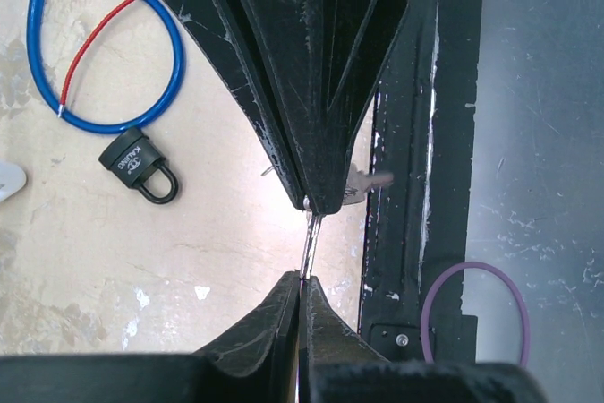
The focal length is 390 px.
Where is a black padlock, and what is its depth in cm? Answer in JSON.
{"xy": [132, 158], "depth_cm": 42.2}
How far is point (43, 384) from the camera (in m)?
0.032
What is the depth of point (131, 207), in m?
0.445
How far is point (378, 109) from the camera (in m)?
0.443
